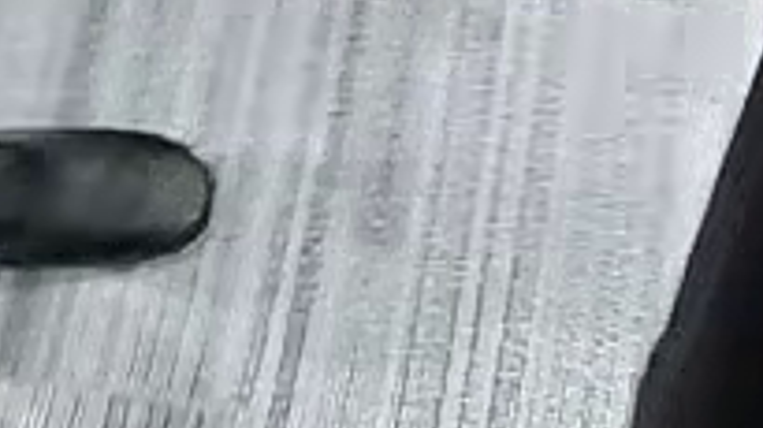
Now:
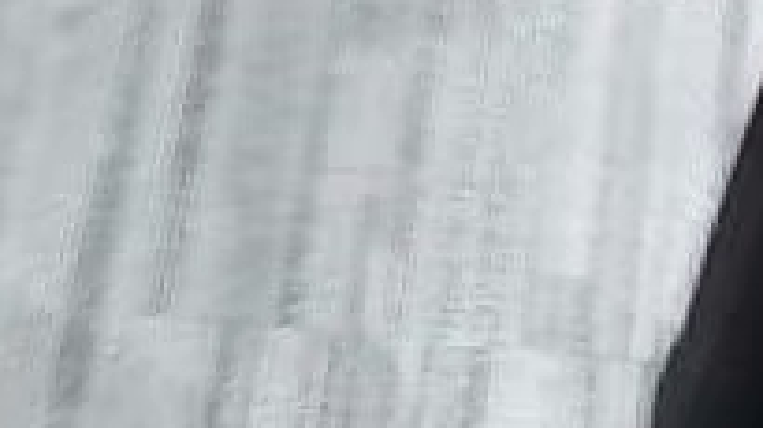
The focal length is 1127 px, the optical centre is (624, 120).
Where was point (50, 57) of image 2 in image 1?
hidden
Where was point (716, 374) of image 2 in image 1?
on the gripper
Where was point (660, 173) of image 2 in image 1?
out of view
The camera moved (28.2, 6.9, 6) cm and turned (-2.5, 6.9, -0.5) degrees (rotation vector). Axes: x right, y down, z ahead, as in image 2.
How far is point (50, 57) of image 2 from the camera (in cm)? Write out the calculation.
Same point in image 1: hidden, so can't triangulate
Depth by eye: about 58.3 cm
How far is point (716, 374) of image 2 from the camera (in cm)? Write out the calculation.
Same point in image 1: it moves with the camera, so can't triangulate
Depth by eye: about 6.2 cm
